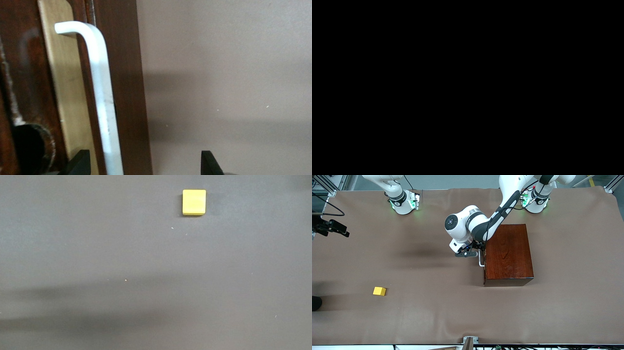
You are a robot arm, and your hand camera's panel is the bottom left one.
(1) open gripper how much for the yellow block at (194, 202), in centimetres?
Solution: 5.2 centimetres
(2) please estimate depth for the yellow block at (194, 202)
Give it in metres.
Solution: 0.525 metres
